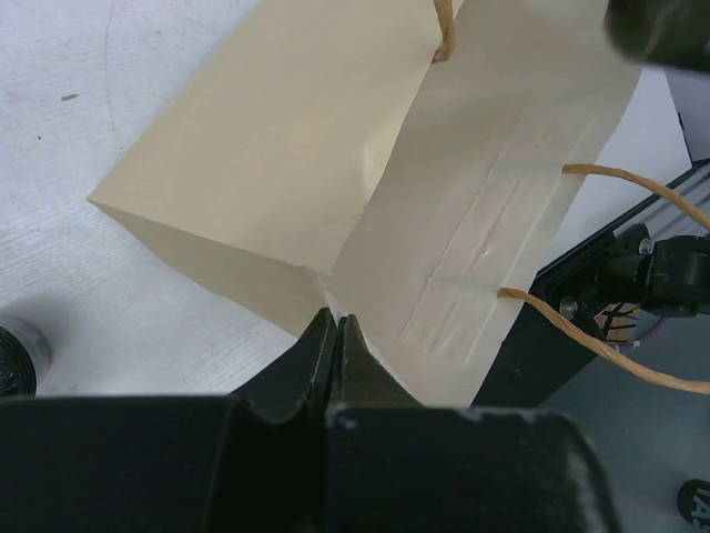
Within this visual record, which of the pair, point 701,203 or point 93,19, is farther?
point 701,203

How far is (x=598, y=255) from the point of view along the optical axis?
1.840ft

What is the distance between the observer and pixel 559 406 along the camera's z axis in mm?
551

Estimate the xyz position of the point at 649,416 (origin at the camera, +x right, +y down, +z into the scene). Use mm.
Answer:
(427, 209, 620)

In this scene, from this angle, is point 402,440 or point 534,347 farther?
point 534,347

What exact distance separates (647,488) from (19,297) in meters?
0.795

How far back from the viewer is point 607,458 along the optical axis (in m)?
0.588

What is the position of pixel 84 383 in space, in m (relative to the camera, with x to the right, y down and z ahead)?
(-0.216, 0.090, 0.348)

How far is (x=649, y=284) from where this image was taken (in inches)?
18.40

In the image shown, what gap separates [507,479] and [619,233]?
658 millimetres

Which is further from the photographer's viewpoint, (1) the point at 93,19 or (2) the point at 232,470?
(1) the point at 93,19

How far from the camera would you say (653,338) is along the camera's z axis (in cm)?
62.1

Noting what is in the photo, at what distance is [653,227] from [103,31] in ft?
2.282

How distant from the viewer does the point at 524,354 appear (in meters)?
0.525

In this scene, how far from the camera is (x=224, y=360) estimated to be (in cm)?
39.1

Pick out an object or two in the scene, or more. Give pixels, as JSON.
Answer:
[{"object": "bag", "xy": [288, 143]}]

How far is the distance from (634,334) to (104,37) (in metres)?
0.700

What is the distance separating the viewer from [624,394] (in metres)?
0.598
